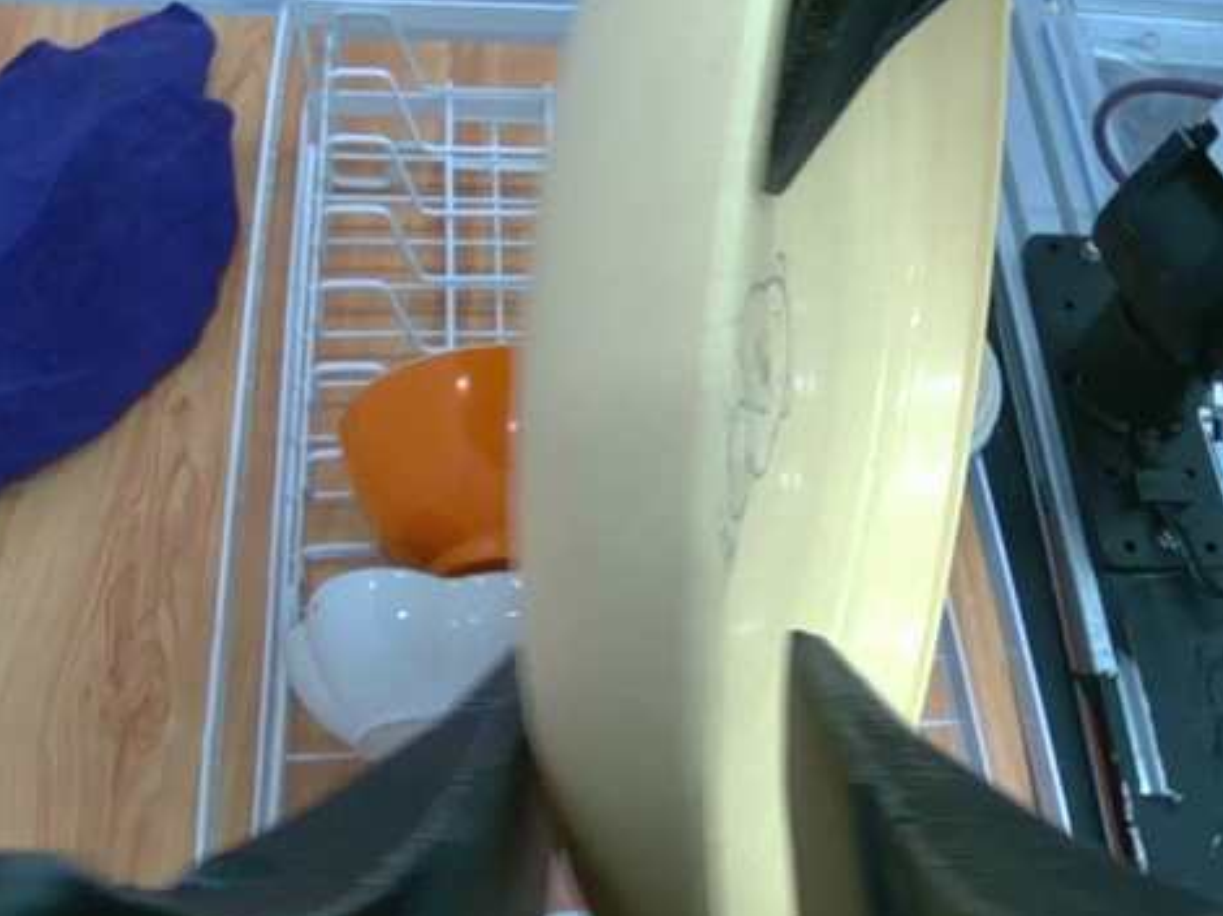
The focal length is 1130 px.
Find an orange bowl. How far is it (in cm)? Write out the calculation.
Pixel: (430, 425)
Endpoints: (423, 568), (428, 357)
Span in the image = √((428 − 423)² + (568 − 357)²) = 211 px
Physical span ≈ 6.7 cm
Depth = focal length × physical span / span in the image = 1130 × 6.7 / 211 = 35.9 cm
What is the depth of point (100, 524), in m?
0.474
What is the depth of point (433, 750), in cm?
10.1
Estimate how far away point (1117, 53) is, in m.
0.706
